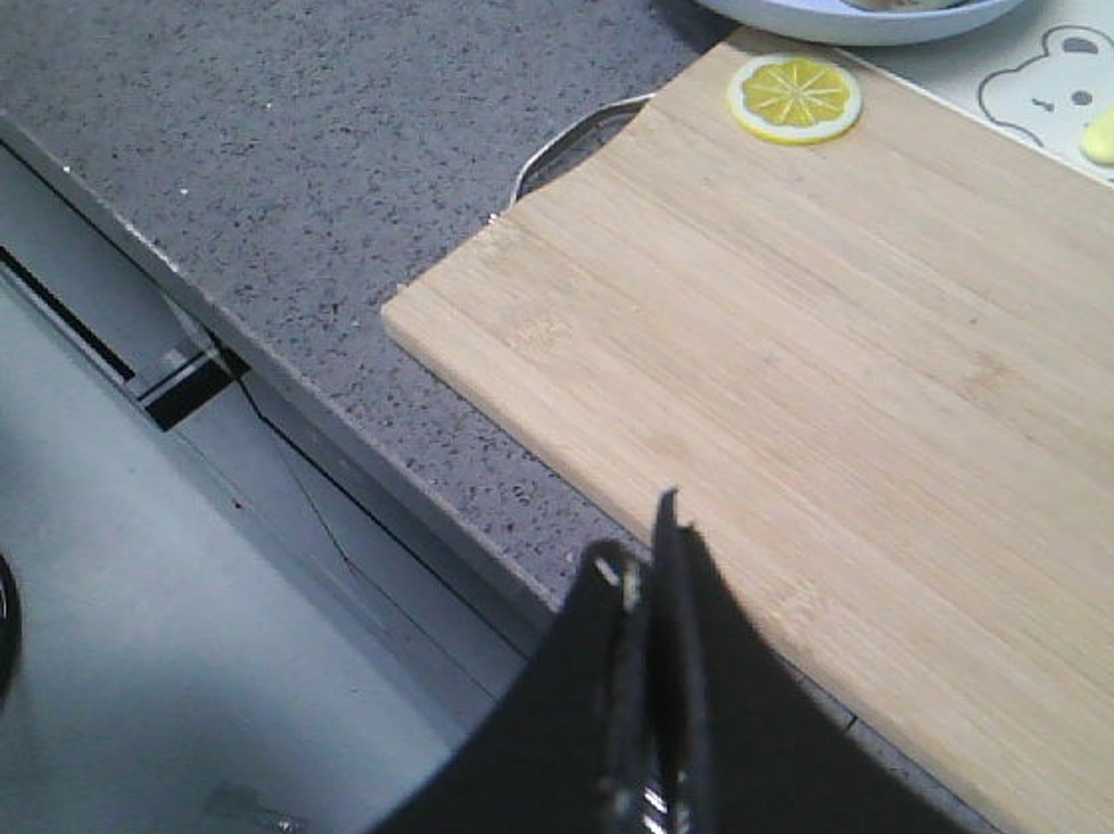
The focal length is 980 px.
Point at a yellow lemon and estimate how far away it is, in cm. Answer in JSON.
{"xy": [787, 98], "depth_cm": 42.8}
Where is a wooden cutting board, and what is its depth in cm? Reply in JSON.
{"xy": [946, 392], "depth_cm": 34.4}
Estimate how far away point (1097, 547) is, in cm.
30.9
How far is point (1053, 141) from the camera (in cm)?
43.6
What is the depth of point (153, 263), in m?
0.415
